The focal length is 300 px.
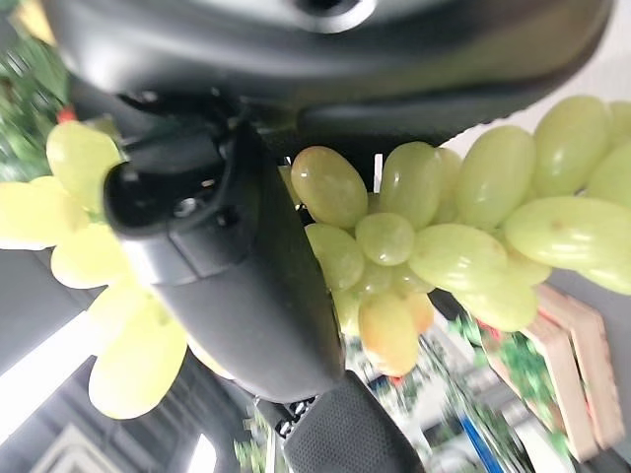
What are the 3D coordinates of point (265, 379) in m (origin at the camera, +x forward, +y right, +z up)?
(0.080, -0.013, -0.036)

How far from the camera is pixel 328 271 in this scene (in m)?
0.095

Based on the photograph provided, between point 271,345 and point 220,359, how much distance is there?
14mm

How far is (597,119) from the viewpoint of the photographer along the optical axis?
7.9cm

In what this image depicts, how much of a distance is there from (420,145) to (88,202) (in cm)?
10.7

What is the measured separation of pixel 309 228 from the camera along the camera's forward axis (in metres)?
0.100

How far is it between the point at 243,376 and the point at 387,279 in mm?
56

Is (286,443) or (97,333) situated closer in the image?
(97,333)

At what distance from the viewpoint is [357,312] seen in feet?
0.352

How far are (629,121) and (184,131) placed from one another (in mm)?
111

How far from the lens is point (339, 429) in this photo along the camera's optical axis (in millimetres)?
238

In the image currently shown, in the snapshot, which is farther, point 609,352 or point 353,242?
point 609,352

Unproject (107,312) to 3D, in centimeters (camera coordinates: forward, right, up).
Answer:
(9.9, -6.9, -2.3)

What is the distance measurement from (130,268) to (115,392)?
0.128ft

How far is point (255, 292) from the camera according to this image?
60 mm

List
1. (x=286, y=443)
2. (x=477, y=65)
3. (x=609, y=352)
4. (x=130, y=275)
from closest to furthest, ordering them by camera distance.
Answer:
1. (x=477, y=65)
2. (x=130, y=275)
3. (x=286, y=443)
4. (x=609, y=352)

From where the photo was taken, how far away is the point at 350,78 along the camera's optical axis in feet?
0.154

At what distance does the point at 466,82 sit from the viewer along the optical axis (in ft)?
0.167

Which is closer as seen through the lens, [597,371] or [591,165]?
[591,165]

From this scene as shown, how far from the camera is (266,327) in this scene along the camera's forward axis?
0.219 feet

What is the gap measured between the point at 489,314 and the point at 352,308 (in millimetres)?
44

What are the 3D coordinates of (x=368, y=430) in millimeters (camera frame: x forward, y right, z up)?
(225, 40, -140)

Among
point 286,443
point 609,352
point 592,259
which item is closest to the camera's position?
point 592,259
